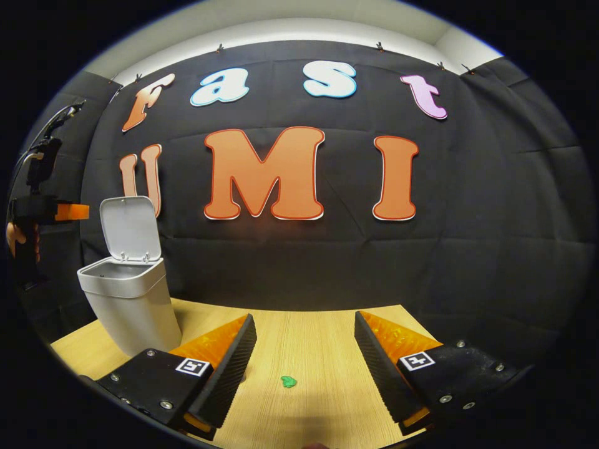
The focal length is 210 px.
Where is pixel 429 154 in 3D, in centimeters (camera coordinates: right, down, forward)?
(45.4, -27.9, 54.7)

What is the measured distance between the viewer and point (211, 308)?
0.626 metres

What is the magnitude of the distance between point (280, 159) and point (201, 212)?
0.989 ft

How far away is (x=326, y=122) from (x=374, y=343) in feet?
2.024

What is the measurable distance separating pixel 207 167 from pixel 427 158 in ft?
2.382

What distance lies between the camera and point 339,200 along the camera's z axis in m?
0.561

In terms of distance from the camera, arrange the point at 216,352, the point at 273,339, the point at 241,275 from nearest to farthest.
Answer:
the point at 216,352 → the point at 273,339 → the point at 241,275

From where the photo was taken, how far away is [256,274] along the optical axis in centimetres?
60.9

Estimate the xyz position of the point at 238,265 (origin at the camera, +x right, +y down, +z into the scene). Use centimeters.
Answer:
(-19.7, 15.0, 60.2)

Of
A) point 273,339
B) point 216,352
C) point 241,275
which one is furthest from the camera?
point 241,275

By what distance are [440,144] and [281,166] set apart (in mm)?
595

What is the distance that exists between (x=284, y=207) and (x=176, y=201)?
1.186 feet

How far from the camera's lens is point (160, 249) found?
1.461 feet

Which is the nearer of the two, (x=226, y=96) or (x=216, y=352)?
(x=216, y=352)

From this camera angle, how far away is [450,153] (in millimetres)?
547

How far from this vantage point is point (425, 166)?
55.1cm

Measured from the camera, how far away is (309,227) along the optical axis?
575 millimetres

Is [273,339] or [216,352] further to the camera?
[273,339]

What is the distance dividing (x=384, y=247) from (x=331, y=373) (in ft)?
1.471

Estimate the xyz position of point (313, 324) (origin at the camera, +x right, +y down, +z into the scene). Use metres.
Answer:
(0.047, 0.368, 0.570)

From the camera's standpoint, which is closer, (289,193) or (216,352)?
(216,352)

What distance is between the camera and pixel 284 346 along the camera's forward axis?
0.453 meters

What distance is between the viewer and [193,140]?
531 millimetres
